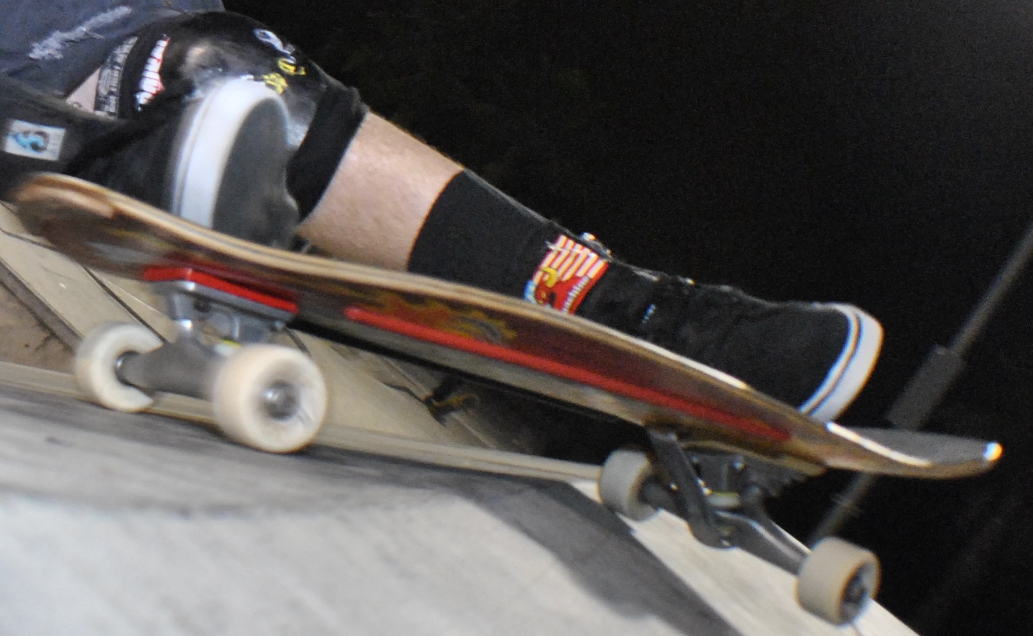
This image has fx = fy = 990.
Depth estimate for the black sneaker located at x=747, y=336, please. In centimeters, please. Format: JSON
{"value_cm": 65.3}
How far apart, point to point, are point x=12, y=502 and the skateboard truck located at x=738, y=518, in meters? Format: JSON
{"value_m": 0.457}
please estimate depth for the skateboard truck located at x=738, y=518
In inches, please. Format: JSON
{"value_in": 26.9}
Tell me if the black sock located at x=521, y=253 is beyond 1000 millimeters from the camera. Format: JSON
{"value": false}
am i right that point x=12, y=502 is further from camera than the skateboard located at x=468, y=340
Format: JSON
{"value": false}
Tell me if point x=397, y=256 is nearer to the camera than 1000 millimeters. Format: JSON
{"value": true}
